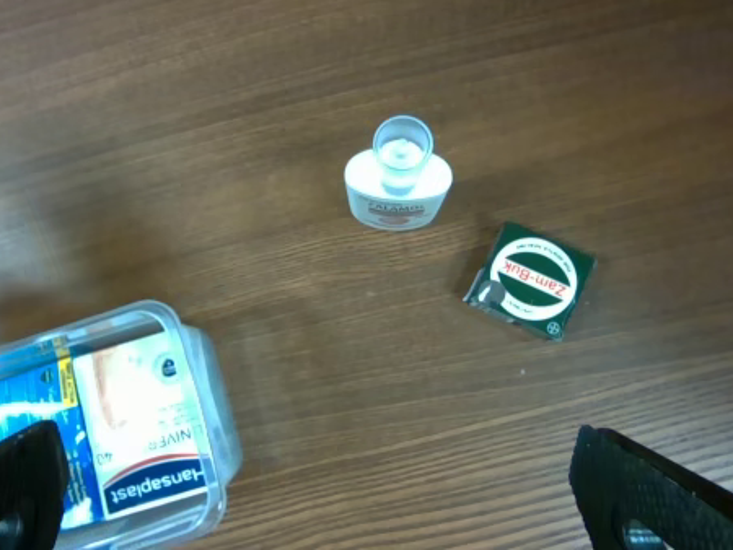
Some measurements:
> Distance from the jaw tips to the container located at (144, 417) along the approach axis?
about 7.7 inches
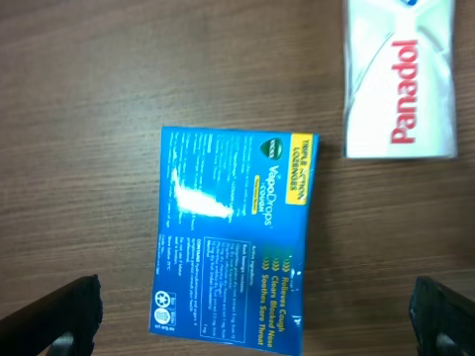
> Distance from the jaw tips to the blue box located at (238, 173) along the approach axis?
about 2.8 inches
